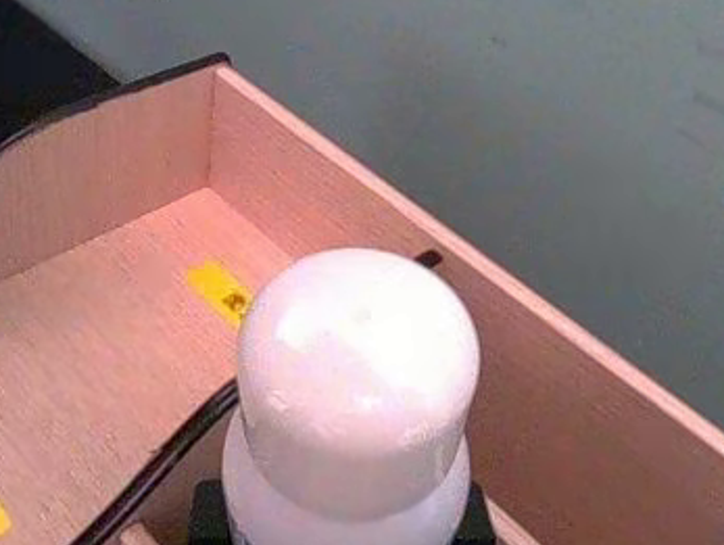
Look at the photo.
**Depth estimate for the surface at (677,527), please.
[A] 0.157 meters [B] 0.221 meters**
B

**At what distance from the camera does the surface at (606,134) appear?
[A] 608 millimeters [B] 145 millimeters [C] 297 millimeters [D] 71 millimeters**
C

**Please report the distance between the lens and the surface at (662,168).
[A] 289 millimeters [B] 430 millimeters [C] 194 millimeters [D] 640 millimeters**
A

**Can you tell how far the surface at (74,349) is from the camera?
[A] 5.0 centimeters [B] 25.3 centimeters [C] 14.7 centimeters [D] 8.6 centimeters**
B

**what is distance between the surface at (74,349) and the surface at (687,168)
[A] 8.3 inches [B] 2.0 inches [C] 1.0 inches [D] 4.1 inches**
A

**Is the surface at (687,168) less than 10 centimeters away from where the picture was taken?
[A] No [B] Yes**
A

